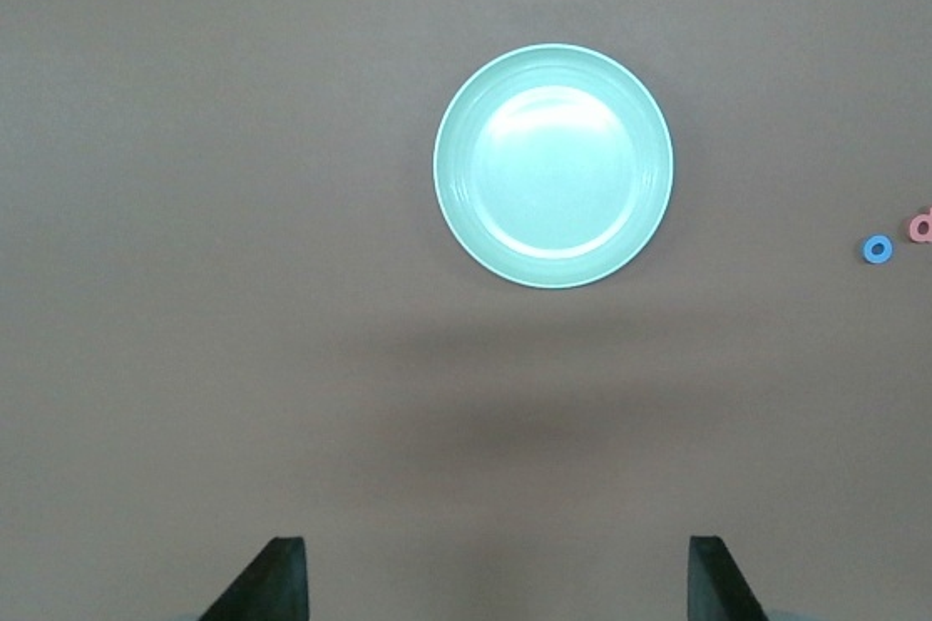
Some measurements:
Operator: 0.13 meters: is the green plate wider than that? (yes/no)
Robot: yes
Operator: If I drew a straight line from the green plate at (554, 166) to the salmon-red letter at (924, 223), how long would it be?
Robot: 0.329 meters
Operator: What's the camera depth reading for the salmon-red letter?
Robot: 0.565 meters
